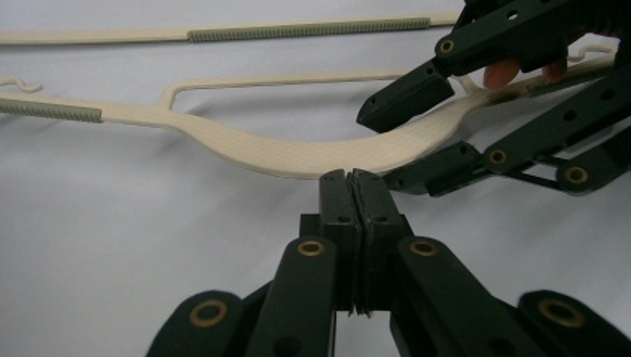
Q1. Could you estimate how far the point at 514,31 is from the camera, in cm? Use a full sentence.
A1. The point at 514,31 is at a depth of 11.8 cm.

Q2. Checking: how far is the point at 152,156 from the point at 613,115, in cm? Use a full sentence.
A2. The vector from the point at 152,156 to the point at 613,115 has a length of 18.3 cm.

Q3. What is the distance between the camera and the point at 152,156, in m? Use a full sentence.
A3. From the lens, the point at 152,156 is about 0.162 m away.

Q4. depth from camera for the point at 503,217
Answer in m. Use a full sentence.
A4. The point at 503,217 is at a depth of 0.151 m.

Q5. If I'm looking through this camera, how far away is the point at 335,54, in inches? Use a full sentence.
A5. In this image, the depth of the point at 335,54 is roughly 7.6 in.

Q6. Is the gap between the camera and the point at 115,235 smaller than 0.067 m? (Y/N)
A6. N.

